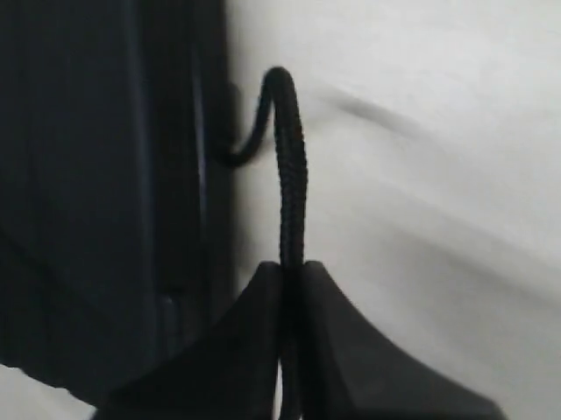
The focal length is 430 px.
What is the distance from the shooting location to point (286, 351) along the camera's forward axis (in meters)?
0.111

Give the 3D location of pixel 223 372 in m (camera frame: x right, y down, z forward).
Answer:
(-0.008, 0.026, 0.064)

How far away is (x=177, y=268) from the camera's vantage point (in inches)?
7.69

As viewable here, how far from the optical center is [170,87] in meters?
0.186

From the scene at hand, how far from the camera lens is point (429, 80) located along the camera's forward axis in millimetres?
158

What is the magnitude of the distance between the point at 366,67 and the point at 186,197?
0.094 metres

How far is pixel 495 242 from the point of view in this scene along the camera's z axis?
6.25 inches

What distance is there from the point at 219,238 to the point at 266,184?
0.114 ft

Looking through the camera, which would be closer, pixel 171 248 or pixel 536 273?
pixel 536 273

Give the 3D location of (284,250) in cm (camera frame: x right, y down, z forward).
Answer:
(0.1, 1.5, 11.3)

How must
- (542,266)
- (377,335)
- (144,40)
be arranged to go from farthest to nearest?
(144,40), (542,266), (377,335)

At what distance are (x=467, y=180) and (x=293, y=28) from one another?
0.090 metres

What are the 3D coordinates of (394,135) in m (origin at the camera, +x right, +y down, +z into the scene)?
(0.045, -0.022, 0.168)

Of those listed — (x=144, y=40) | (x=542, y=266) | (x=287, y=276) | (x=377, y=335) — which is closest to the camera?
(x=377, y=335)

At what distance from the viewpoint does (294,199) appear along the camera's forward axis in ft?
0.368

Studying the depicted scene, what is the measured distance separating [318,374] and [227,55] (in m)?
0.157

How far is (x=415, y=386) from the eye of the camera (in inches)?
2.38

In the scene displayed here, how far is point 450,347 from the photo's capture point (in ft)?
0.567

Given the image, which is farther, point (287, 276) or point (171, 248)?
point (171, 248)

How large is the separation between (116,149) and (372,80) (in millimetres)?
116

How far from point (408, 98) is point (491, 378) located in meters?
0.112

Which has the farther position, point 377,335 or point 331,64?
point 331,64

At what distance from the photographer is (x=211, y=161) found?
0.198 metres
